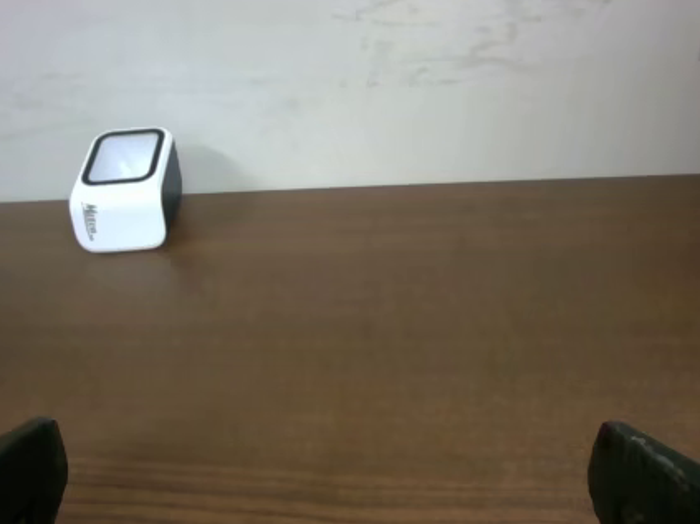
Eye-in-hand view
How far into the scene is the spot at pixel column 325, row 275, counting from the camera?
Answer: 47.1 centimeters
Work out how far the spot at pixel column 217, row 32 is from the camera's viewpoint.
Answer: 54.8 centimeters
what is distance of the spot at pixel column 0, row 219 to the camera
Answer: 61.3 centimeters
